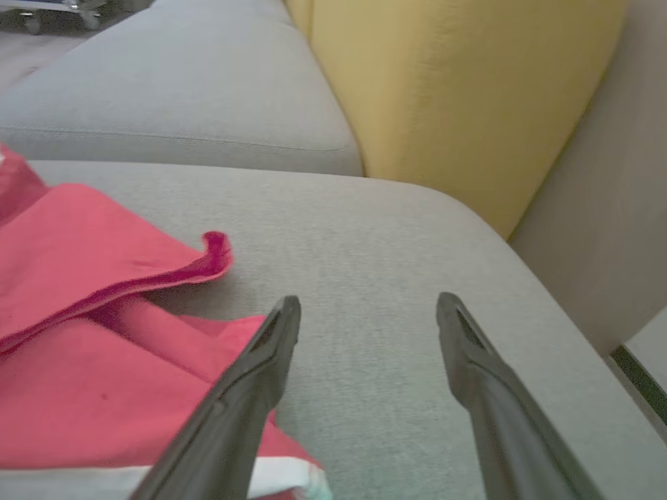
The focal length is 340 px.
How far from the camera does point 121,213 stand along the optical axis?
0.768 feet

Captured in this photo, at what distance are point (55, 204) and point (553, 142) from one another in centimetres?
63.4

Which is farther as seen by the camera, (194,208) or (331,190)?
(331,190)

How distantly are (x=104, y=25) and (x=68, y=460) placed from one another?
117.83 inches

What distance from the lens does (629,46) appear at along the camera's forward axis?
47.4cm

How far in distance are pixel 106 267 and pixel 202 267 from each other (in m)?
0.046

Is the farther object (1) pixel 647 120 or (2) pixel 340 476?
(1) pixel 647 120

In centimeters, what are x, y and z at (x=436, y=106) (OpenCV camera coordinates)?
(14.6, -20.3, 49.2)

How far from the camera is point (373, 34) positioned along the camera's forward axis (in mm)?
621

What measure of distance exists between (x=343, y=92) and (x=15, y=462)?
31.45 inches

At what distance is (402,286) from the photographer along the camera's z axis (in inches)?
10.68

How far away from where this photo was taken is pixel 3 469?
0.131 meters

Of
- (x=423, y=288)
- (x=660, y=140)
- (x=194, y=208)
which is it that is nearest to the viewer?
(x=423, y=288)

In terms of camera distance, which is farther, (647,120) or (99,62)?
(99,62)

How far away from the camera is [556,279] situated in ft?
1.922

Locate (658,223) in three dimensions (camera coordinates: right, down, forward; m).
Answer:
(0.456, -0.039, 0.440)

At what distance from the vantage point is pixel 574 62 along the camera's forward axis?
18.21 inches

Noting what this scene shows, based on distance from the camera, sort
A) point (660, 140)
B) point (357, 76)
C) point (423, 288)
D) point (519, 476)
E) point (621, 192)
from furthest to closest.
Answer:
point (357, 76), point (621, 192), point (660, 140), point (423, 288), point (519, 476)

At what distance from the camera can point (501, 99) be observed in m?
0.483

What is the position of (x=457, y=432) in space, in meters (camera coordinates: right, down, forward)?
(0.070, 0.104, 0.182)

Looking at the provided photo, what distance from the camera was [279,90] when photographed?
672mm

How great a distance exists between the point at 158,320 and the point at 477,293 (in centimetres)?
23.8

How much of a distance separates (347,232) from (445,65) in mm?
301
